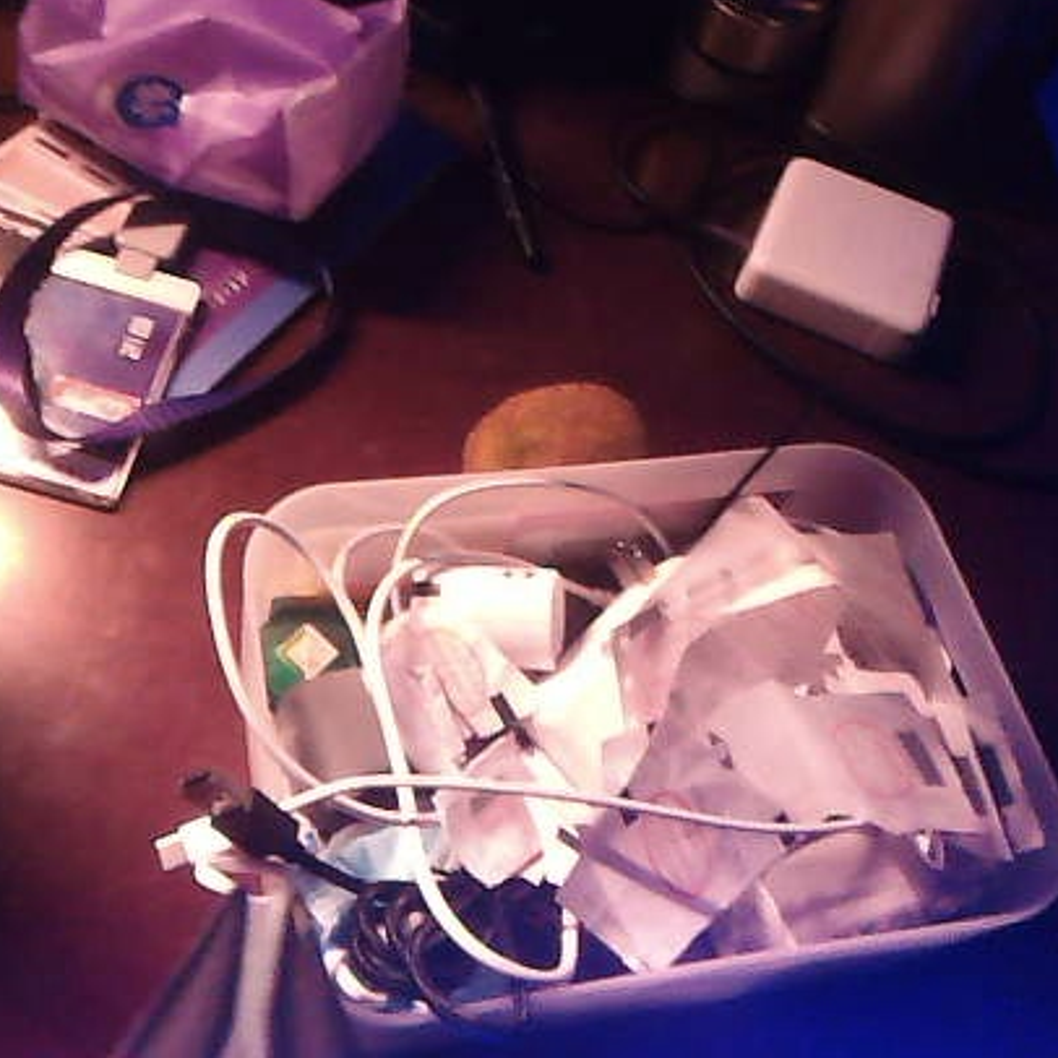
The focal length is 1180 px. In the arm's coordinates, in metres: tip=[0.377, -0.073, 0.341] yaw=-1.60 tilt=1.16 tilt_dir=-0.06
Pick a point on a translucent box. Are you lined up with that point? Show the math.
Translucent box: pixel (944, 592)
Where the gripper would land if it went straight down: below the picture
Error right in the picture ≈ 0.202 m
Error up in the picture ≈ 0.164 m
Picture right, in the arm's axes = (cos(yaw), sin(yaw)) = (cos(-1.60), sin(-1.60)) = (-0.029, -1.000)
Picture up, in the arm's axes = (-sin(yaw), cos(yaw)) = (1.000, -0.029)
Move = error right × picture right + error up × picture up = 0.202 × (-0.029, -1.000) + 0.164 × (1.000, -0.029) = (0.158, -0.207) m
Goal = tip + move = (0.377, -0.073) + (0.158, -0.207) = (0.535, -0.280) m
Distance to move = √(0.158² + (-0.207)²) = 0.260 m
Lined up (within 0.02 m)? 0.260 ≥ 0.02, so no
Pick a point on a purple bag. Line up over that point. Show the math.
Purple bag: pixel (207, 48)
Where the gripper would land if it went straight down: below the picture
Error right in the picture ≈ -0.051 m
Error up in the picture ≈ 0.372 m
Picture right, in the arm's axes = (cos(yaw), sin(yaw)) = (cos(-1.60), sin(-1.60)) = (-0.029, -1.000)
Picture up, in the arm's axes = (-sin(yaw), cos(yaw)) = (1.000, -0.029)
Move = error right × picture right + error up × picture up = -0.051 × (-0.029, -1.000) + 0.372 × (1.000, -0.029) = (0.373, 0.040) m
Goal = tip + move = (0.377, -0.073) + (0.373, 0.040) = (0.750, -0.033) m
Distance to move = √(0.373² + 0.040²) = 0.375 m
Lined up before the move (within 0.02 m)? 0.375 ≥ 0.02, so no
